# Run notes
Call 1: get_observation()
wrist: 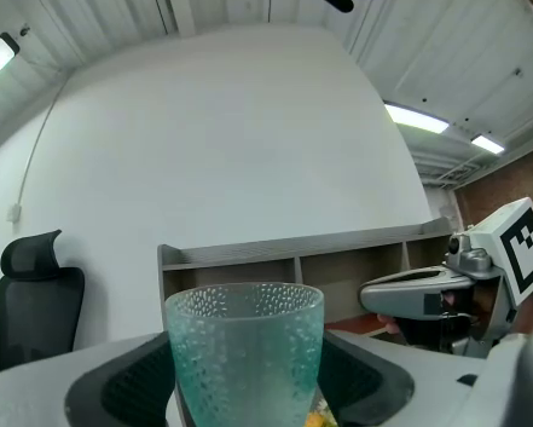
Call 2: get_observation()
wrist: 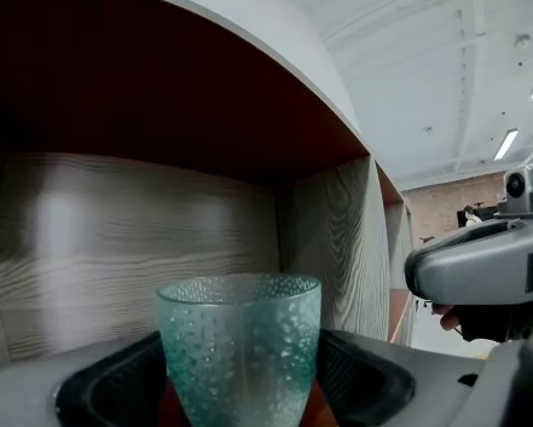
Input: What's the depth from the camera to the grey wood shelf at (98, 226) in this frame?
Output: Its depth is about 10.9 centimeters.
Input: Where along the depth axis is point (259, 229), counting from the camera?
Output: Depth: 22.8 centimeters.
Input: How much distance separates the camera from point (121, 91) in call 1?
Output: That's 70.7 centimeters.
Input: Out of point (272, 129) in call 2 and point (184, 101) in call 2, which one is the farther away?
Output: Point (272, 129) in call 2 is the more distant one.
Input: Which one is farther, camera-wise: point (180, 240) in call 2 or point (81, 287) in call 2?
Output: Point (180, 240) in call 2 is the more distant one.
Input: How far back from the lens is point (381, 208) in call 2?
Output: Its depth is about 16.5 centimeters.
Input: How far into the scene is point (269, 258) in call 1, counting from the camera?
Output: It's 38.4 centimeters away.
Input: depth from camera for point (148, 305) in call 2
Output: The depth is 12.1 centimeters.
